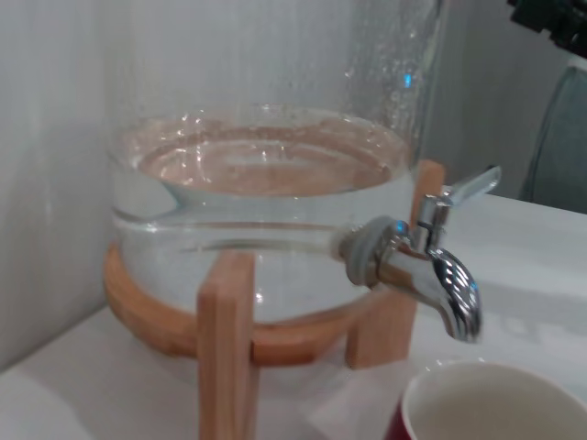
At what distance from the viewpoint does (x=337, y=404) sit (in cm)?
33.7

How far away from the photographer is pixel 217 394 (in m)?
0.203

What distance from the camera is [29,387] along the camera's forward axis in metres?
0.337

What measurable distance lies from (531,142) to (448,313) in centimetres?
81.6

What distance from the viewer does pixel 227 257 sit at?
20.7 cm

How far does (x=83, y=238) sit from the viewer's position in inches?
15.37

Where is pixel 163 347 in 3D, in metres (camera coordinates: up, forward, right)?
(-0.053, 0.236, -0.052)

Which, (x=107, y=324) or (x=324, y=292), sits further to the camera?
(x=107, y=324)

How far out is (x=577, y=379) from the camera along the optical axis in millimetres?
370

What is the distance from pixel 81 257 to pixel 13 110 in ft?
0.384

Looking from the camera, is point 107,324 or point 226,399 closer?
point 226,399

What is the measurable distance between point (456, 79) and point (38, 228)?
31.41 inches

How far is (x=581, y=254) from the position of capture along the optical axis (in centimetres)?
52.9

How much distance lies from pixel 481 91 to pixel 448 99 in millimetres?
55

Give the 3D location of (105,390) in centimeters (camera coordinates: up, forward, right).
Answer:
(-10.1, 33.9, -10.9)

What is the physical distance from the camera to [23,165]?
1.091ft

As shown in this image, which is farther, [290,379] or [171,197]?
[290,379]

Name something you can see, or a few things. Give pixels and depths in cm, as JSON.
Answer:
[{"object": "spout", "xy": [449, 293], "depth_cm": 21.4}]
